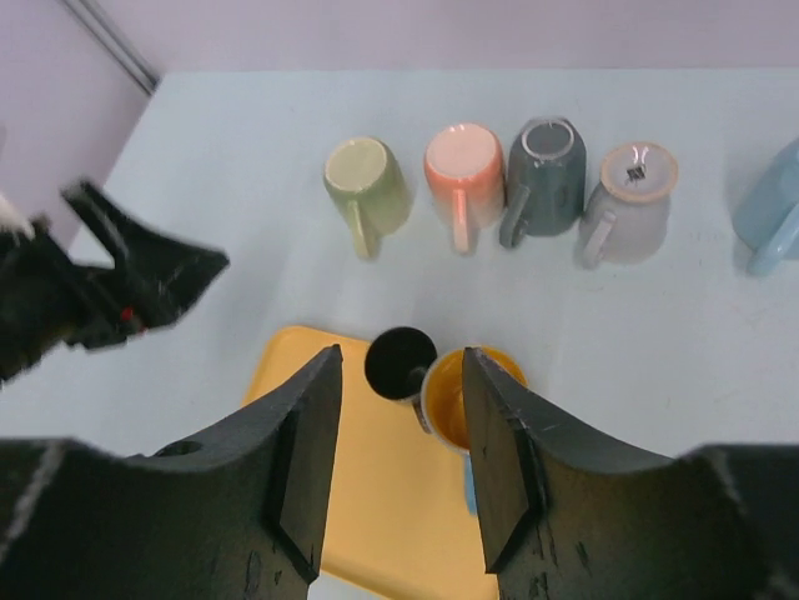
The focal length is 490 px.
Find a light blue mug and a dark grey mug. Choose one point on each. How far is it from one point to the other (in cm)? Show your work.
Light blue mug: pixel (767, 218), depth: about 44.0 cm
Dark grey mug: pixel (547, 153), depth: about 44.8 cm
Offset in the image plane: about 20.8 cm
Depth offset = 44.8 - 44.0 = 0.8 cm
Distance = sqrt(offset in the image plane^2 + depth offset^2) = sqrt(20.8^2 + 0.8^2) = 20.8 cm
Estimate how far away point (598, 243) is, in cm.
47.0
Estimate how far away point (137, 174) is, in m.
0.735
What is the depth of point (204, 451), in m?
0.073
